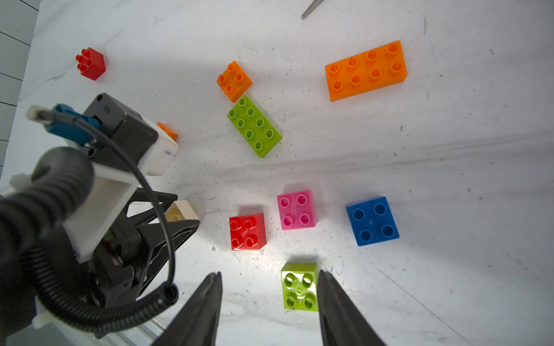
**Question:** In the image, going from the lime square to the pink brick @ (297,208), is the direction up or down?
**Answer:** up

**Question:** Gripper fingertips to the red brick @ (247,230), straight line: at most 6 cm?
**Answer:** no

**Question:** To widen the gripper's gap from the lime square, is a move to the left or to the right needed?
**Answer:** left

**Question:** which way should the gripper go, right or left, to line up with the pink brick @ (297,208)?
**Answer:** right

**Question:** Is a 5.5 cm forward movement of the gripper going to overshoot the pink brick @ (297,208) with the fingertips?
**Answer:** no

